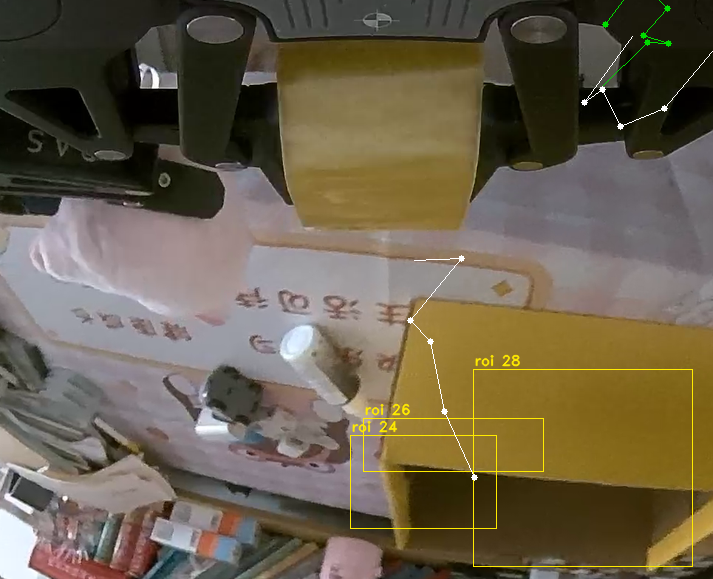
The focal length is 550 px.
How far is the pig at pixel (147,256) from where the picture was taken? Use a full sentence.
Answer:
The camera sees the pig at pixel (147,256) at a depth of 0.208 m.
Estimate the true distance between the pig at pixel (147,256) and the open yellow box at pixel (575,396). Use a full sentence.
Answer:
The actual distance between the pig at pixel (147,256) and the open yellow box at pixel (575,396) is close to 0.252 m.
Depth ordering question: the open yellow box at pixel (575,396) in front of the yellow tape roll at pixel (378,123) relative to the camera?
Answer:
no
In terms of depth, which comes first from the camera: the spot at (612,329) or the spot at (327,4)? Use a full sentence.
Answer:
Comparing the spot at (612,329) and the spot at (327,4), the smaller distance from the camera belongs to the spot at (327,4).
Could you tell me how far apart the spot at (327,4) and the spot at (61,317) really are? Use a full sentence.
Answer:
The actual distance between the spot at (327,4) and the spot at (61,317) is close to 0.560 m.
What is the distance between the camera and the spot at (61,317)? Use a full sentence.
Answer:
The spot at (61,317) has a depth from the camera of 0.523 m.
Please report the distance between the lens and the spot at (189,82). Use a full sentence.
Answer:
The spot at (189,82) has a depth from the camera of 0.072 m.
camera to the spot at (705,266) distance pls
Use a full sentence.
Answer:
The image puts the spot at (705,266) at a depth of 0.297 m.
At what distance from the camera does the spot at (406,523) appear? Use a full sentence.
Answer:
Relative to the camera, the spot at (406,523) sits at a depth of 0.437 m.
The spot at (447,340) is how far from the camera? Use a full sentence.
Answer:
The image puts the spot at (447,340) at a depth of 0.348 m.
